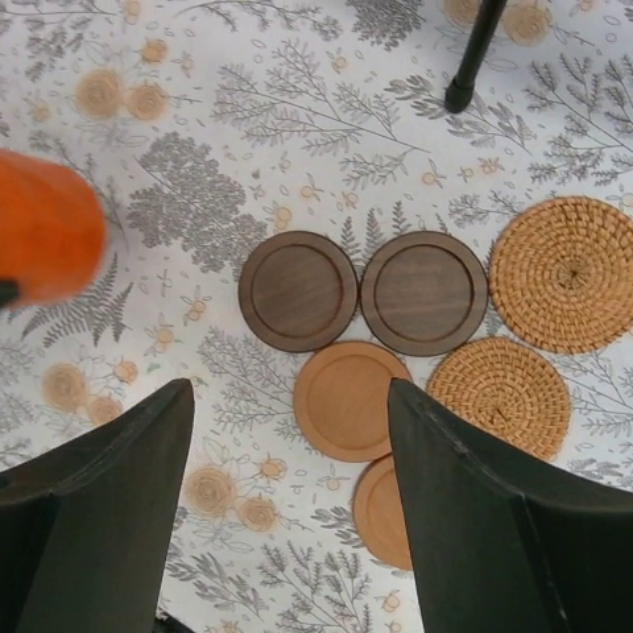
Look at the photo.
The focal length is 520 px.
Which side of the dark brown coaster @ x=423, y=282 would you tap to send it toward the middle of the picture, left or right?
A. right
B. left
A
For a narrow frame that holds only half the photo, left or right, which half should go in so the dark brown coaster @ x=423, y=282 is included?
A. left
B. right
B
